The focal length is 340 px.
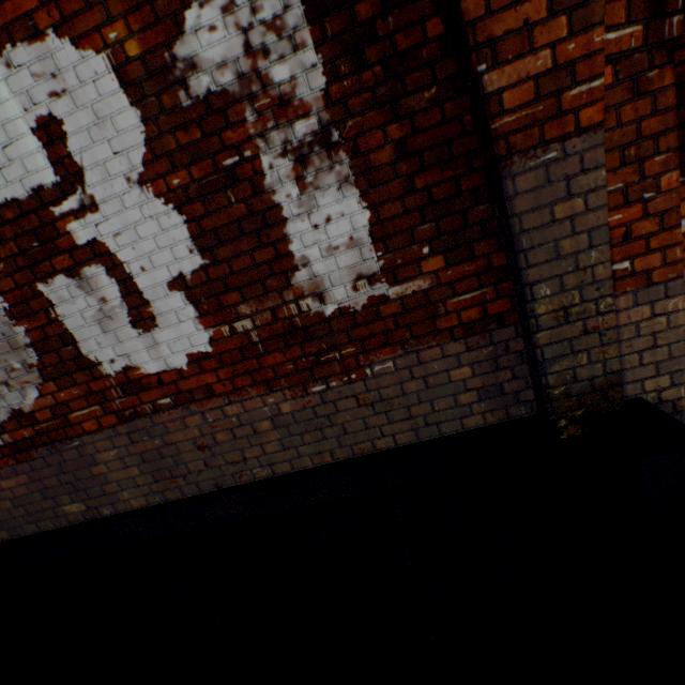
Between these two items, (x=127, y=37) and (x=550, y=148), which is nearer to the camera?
(x=550, y=148)

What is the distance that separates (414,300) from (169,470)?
224 centimetres

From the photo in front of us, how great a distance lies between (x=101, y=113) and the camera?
1.90m

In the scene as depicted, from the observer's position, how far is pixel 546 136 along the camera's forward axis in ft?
5.27

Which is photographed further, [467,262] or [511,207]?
[467,262]

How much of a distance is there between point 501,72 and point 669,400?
209 centimetres

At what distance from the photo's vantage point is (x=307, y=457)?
2514 millimetres

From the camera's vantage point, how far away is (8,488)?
2.82 metres

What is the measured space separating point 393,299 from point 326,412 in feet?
2.98

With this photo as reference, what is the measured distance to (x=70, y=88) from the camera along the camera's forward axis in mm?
1876

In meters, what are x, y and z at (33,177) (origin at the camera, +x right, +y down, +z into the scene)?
(-1.83, -0.98, 2.04)

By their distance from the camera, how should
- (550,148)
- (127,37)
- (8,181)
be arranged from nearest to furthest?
(550,148)
(127,37)
(8,181)

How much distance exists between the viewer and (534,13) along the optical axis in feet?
4.73

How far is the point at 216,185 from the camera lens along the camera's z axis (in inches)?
77.9

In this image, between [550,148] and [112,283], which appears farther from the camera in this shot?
[112,283]

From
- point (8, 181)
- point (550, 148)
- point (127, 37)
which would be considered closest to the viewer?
point (550, 148)

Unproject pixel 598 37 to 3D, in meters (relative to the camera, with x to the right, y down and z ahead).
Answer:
(1.10, -1.30, 1.47)

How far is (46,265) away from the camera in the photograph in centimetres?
220

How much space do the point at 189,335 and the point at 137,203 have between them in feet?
2.76

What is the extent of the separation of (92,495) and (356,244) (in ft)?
9.45

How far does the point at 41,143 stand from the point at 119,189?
49 cm

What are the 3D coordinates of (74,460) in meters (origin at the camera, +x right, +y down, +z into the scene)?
(-2.10, 0.92, 2.68)

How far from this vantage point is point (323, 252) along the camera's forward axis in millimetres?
2051
